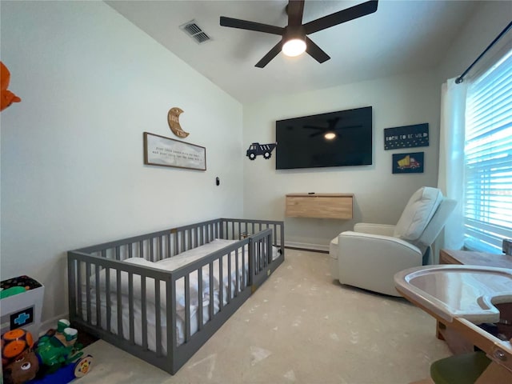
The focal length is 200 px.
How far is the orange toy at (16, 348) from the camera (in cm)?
99.2
